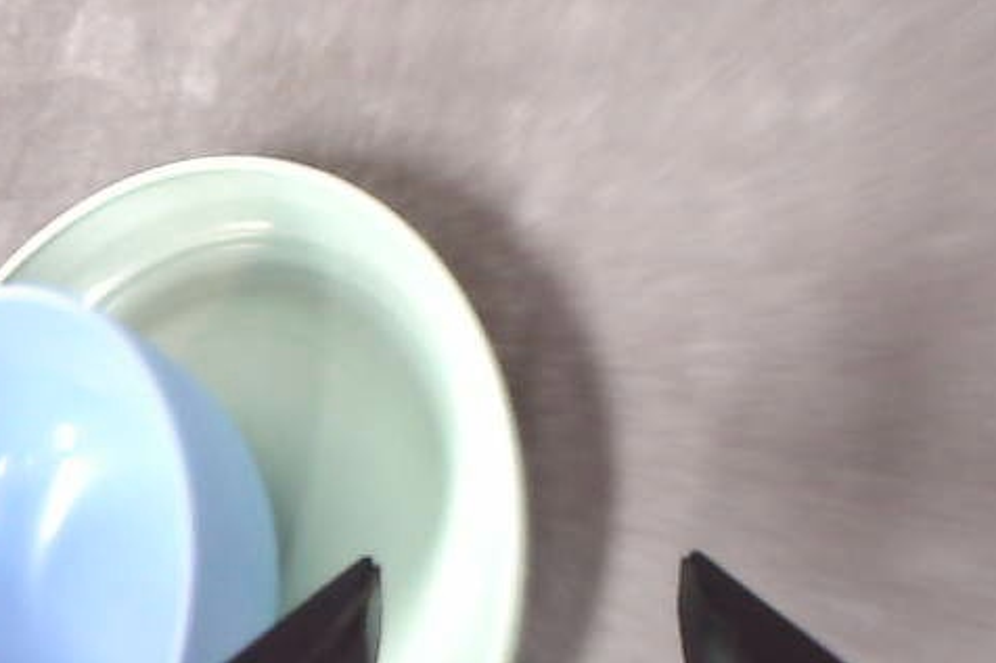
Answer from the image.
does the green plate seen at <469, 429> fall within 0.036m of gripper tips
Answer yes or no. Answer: no
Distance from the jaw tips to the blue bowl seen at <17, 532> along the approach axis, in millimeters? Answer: It's 110mm.
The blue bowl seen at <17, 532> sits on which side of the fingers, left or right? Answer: My answer: left.
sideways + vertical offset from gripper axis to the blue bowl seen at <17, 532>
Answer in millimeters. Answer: Shift 133mm left and 59mm down.
